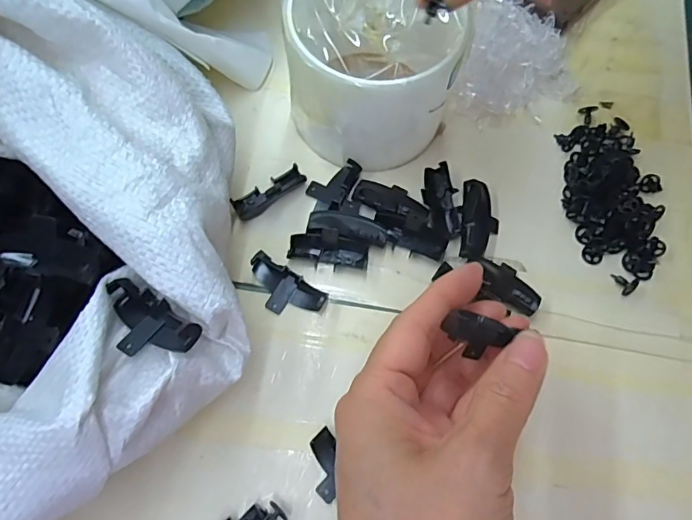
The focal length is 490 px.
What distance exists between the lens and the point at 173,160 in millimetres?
202

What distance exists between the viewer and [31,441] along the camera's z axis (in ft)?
0.518

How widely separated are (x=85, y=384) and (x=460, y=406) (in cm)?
14.0

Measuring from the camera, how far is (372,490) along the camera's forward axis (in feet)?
0.478

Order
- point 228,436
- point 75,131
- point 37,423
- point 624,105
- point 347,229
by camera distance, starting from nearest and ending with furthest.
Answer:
point 37,423, point 75,131, point 228,436, point 347,229, point 624,105

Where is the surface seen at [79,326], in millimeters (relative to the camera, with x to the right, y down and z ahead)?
(-96, 24, 175)

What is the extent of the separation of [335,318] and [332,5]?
14.8 centimetres

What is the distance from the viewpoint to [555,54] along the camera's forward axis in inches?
11.79

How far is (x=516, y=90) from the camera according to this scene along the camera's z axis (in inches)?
11.55

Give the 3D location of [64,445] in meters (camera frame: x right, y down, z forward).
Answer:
(-0.092, 0.061, 0.159)

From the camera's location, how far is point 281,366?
0.239 metres

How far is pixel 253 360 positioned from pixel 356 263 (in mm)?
71

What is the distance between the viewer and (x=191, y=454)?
22.3cm

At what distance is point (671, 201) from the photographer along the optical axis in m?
0.273

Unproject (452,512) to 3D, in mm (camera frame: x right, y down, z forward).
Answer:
(30, 71, 138)

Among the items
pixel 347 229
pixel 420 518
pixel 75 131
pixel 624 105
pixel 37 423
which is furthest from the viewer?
pixel 624 105

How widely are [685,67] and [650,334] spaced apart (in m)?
0.179

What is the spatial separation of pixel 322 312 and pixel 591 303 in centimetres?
14.0

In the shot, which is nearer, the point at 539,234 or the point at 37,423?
the point at 37,423

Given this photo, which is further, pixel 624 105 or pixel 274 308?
pixel 624 105

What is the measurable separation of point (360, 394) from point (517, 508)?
4.30 inches

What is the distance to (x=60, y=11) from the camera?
18.5 centimetres

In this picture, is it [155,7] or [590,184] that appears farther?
[590,184]
